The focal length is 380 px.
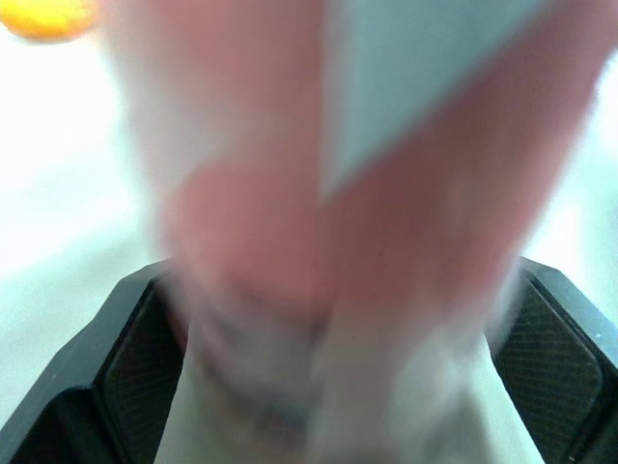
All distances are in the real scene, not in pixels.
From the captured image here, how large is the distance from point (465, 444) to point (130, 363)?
6.8cm

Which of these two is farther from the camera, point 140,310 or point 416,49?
point 140,310

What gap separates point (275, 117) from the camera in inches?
1.95

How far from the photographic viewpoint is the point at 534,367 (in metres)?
0.069

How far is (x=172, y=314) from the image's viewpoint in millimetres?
73

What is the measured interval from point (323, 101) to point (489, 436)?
0.256 ft

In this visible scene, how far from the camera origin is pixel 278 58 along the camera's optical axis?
0.047 meters

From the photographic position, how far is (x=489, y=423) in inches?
3.20

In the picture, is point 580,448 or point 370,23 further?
point 580,448

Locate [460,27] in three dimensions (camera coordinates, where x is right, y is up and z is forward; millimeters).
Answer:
(17, 23, 42)

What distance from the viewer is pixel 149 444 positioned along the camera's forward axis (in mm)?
67

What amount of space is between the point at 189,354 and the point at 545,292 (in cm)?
6.7

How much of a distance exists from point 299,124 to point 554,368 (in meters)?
0.059

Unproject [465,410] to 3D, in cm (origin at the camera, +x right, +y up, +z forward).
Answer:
(3.3, -3.7, 7.9)

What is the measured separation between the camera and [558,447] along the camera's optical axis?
6.4cm

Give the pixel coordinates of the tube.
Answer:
[339,193]

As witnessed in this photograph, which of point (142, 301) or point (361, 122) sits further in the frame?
point (142, 301)

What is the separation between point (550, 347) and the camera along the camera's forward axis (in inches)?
2.54
